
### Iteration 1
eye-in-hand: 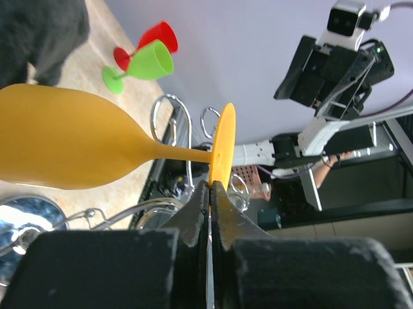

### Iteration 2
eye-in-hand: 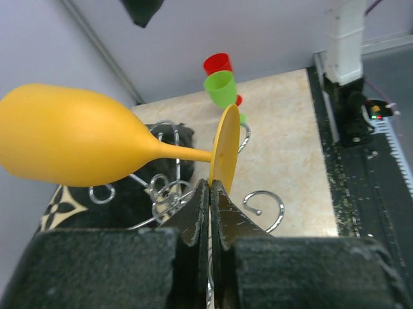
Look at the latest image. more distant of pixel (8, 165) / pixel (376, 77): Pixel (376, 77).
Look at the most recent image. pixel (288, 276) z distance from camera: 3.0 cm.
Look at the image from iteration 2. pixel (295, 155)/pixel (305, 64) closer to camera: Pixel (295, 155).
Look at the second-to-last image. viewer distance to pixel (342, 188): 405.7 cm.
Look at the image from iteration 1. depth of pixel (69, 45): 41.8 cm.
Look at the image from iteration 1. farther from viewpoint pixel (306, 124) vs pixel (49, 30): Pixel (306, 124).
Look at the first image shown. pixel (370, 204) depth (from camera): 375.6 cm.
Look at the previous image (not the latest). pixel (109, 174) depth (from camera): 17.2 cm.
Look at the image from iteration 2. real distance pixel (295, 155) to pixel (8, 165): 59.9 cm.
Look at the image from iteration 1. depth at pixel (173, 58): 86.9 cm.
